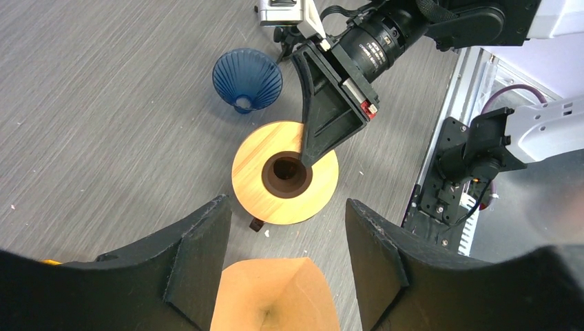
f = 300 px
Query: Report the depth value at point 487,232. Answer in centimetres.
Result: approx. 52.4 cm
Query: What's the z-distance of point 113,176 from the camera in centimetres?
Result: approx. 40.4 cm
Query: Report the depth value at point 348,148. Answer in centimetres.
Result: approx. 50.3 cm
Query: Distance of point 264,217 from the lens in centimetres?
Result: approx. 34.0 cm
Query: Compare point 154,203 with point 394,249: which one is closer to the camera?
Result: point 394,249
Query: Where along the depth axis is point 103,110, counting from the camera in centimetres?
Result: approx. 42.4 cm
